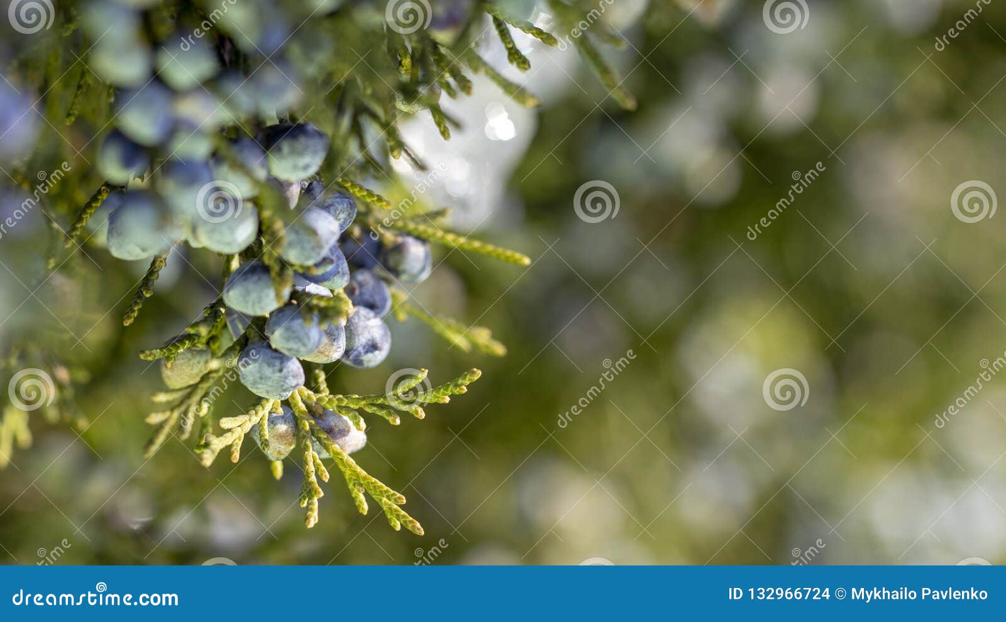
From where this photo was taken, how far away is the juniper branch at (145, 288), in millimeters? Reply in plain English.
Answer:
The juniper branch at (145, 288) has a depth from the camera of 124 mm.
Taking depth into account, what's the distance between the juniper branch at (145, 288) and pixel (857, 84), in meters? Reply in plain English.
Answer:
distance from the juniper branch at (145, 288) to pixel (857, 84) is roughly 0.148 m
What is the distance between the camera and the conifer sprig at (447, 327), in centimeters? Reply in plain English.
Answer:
Along the camera's viewing axis, the conifer sprig at (447, 327) is 15.0 cm out.
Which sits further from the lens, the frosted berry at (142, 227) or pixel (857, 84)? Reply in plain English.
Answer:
Seen from the camera, of pixel (857, 84) and the frosted berry at (142, 227) the further one is pixel (857, 84).
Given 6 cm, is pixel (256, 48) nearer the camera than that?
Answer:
No
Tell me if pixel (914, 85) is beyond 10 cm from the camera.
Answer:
Yes
